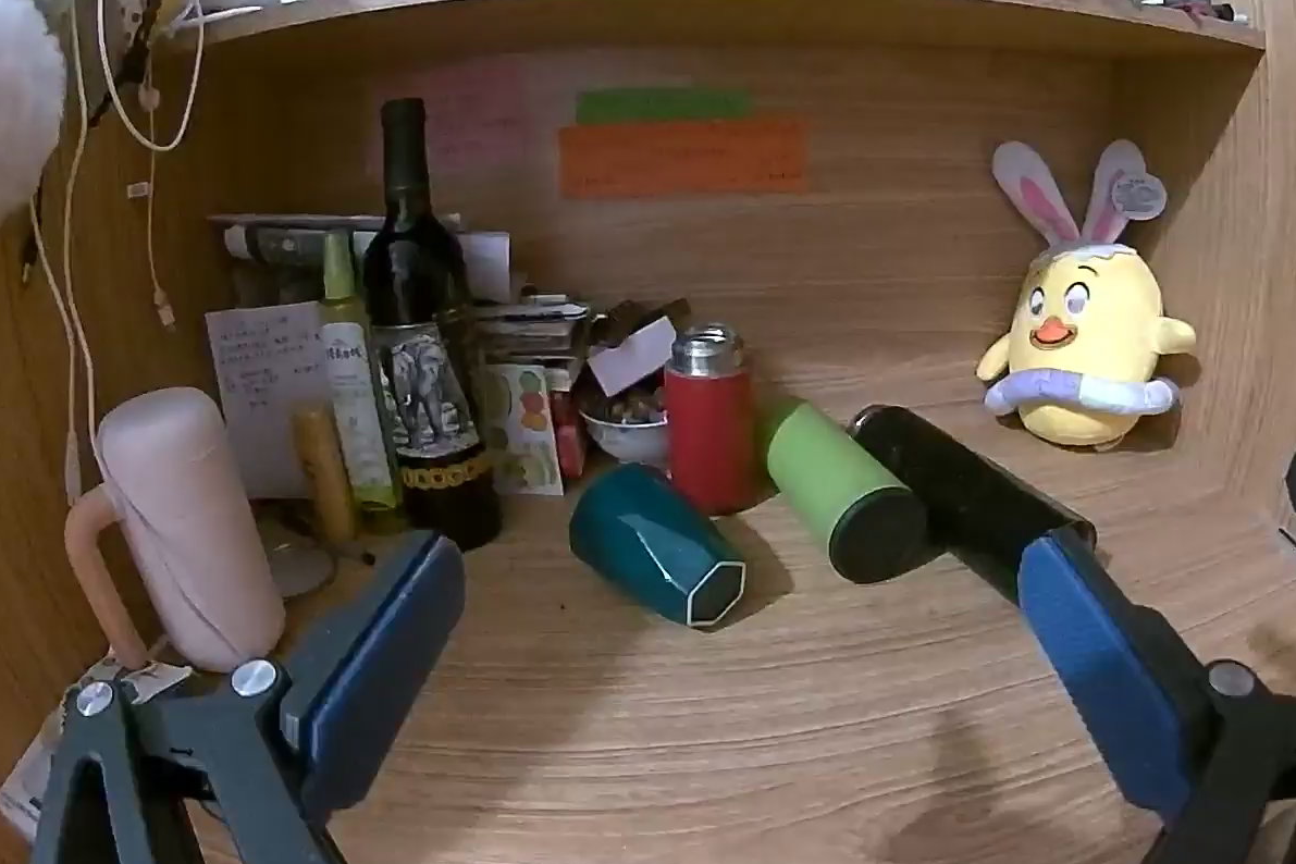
How long does the upright red steel flask measure from end to end? In mm, please. Just the number.
135
I'm curious how wide the upright red steel flask is. In mm, please. Just the number.
60
For the upright red steel flask and the wood-grain desk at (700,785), which is farther from the camera?
upright red steel flask
Please compute the straight-line distance between the wood-grain desk and the upright red steel flask at (710,420). In mm, please. Just the number.
245
